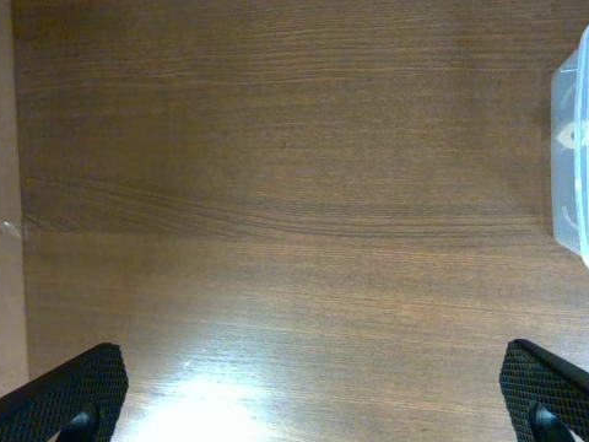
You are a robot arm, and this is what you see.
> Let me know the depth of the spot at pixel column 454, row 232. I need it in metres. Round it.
0.39 metres
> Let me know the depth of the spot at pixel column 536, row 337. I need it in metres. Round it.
0.37 metres
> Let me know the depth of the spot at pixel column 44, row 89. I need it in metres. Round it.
0.53 metres
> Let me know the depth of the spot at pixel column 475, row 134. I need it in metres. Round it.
0.38 metres
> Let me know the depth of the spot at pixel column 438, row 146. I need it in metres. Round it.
0.39 metres
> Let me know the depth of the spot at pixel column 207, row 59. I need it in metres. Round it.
0.46 metres
